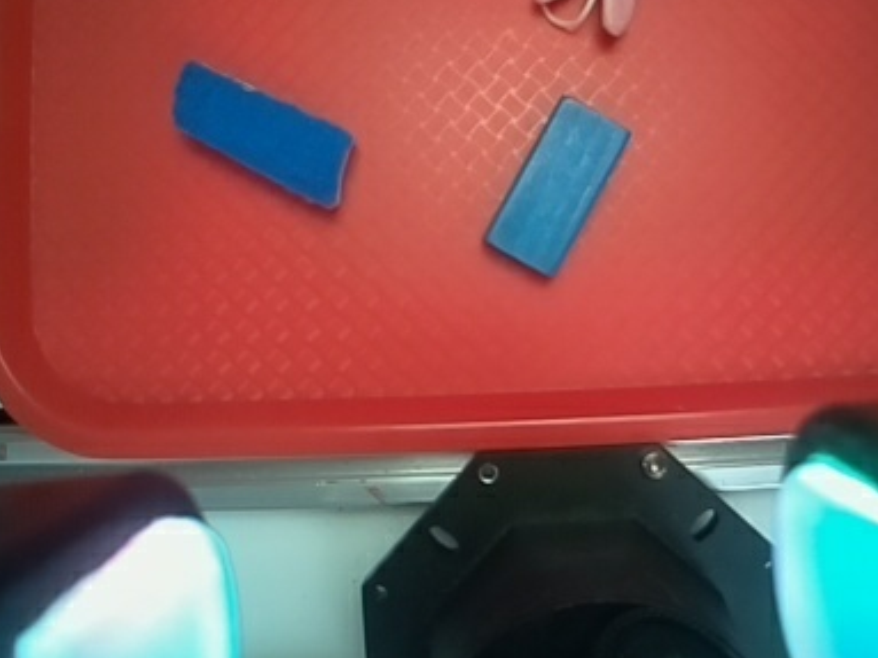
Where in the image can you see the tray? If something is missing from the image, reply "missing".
(x=507, y=404)
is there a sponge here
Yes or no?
Yes
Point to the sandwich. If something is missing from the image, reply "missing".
missing
